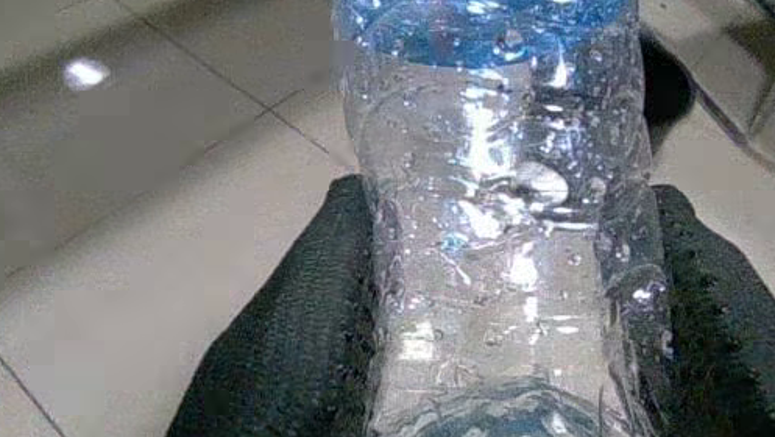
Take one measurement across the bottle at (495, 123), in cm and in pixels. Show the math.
Physical span ~ 4.2 cm
Opposite edges: (350, 135), (643, 112)
Span in pixels = sqrt((643 - 350)**2 + (135 - 112)**2) = 294 px
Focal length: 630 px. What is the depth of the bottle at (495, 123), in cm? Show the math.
Depth = focal length * physical span / span in pixels = 630 * 4.2 / 294 = 9.0 cm
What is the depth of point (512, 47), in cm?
8.3
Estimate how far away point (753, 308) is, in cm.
6.8
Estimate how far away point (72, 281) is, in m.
0.89
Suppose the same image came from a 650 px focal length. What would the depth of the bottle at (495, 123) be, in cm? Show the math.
Depth = focal length * physical span / span in pixels = 650 * 4.2 / 294 = 9.3 cm
